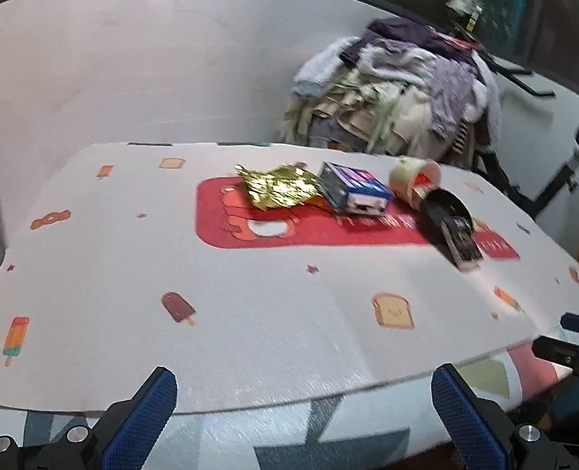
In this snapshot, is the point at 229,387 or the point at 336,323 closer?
the point at 229,387

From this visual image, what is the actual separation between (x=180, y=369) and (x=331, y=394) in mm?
116

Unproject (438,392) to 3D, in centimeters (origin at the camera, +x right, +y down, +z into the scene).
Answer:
(5.6, 5.7, 9.8)

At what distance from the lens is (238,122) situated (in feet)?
4.01

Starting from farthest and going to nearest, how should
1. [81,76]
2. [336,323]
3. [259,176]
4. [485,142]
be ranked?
[485,142]
[81,76]
[259,176]
[336,323]

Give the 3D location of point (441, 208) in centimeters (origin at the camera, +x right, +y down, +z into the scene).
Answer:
(22.4, -4.4, 43.3)

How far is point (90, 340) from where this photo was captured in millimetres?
213

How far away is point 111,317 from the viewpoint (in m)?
0.24

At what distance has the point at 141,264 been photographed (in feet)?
0.97

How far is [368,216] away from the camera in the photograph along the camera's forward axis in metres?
0.44

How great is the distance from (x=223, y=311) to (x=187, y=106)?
1.05 meters

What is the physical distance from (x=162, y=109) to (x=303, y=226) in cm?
94.3

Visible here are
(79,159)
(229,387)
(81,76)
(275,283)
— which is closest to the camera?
(229,387)

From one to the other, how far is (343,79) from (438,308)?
959 mm

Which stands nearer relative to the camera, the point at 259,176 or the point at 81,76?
the point at 259,176

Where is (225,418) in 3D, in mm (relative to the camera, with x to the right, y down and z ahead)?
(-46, 124, 187)

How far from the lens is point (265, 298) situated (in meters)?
0.28

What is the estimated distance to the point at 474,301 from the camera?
1.059 ft

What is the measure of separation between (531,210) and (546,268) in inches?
33.33

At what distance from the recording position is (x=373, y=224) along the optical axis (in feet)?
1.39

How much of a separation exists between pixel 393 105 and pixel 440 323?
31.54 inches

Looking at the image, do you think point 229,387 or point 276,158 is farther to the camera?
point 276,158

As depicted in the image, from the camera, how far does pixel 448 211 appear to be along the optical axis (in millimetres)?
433
